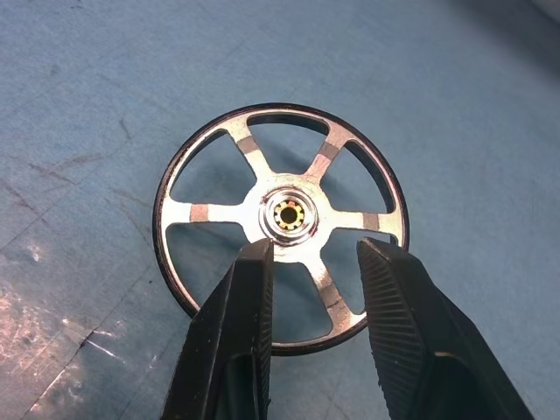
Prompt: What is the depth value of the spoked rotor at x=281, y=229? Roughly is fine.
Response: It's about 4 inches away.

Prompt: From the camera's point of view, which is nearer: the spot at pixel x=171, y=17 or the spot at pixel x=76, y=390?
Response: The spot at pixel x=76, y=390, by the look of it.

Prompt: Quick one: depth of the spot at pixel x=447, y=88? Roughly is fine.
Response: Roughly 10 inches from the viewpoint.

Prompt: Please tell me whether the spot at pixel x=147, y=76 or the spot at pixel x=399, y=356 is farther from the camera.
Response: The spot at pixel x=147, y=76 is further away.

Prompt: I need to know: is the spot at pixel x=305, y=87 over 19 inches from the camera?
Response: No

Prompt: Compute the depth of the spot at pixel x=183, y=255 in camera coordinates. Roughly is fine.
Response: Somewhere near 5 inches.

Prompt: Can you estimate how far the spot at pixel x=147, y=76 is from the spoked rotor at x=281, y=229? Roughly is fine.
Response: I get 4 inches.

